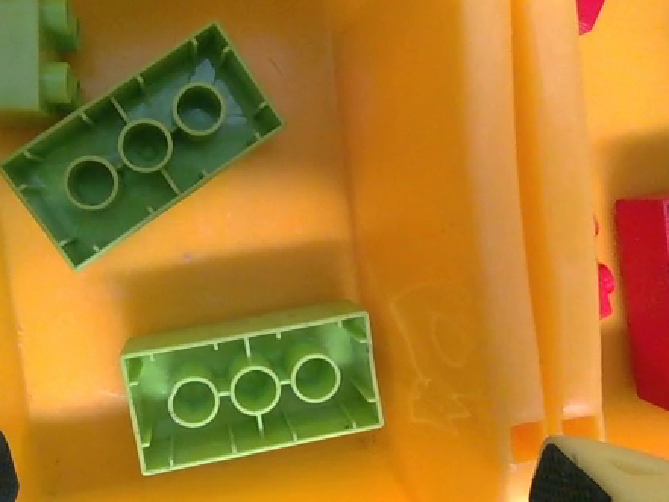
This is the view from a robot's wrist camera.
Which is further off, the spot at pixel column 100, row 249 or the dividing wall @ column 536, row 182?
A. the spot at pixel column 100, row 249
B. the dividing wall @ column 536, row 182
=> A.
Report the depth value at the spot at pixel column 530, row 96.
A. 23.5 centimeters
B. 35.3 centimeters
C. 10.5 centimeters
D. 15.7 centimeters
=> C.
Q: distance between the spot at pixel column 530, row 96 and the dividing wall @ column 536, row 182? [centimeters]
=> 1.5 centimeters
